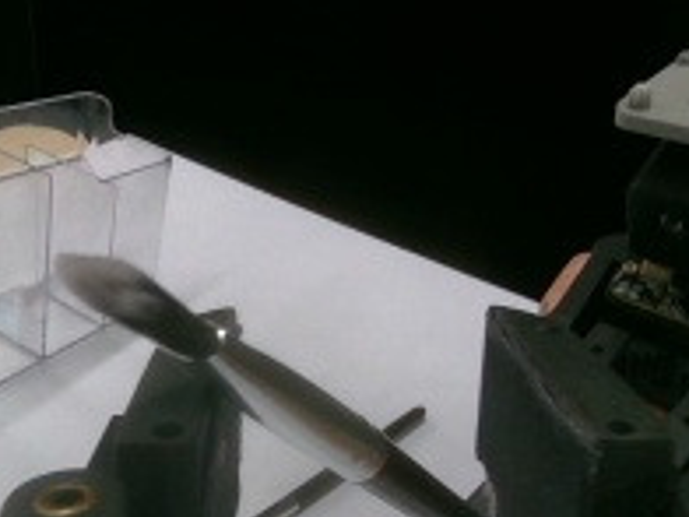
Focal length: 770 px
### From this vantage point, how far off is the brush at (318,420)? (in centimetres) Just the number.
8.4

### Depth reading at the organiser at (8,233)? (in centimetres) Just the number.
29.7

### Tell me the distance from the viewpoint to the spot at (247,107). (in centimetres) Just the number.
104.7

### How far is the organiser at (8,233) located from the brush at (318,420)? (in centimetres) Just the number.
25.1

### Which is closer to where the photo was taken from, the spot at (297,515) or the spot at (275,82)?
spot at (297,515)

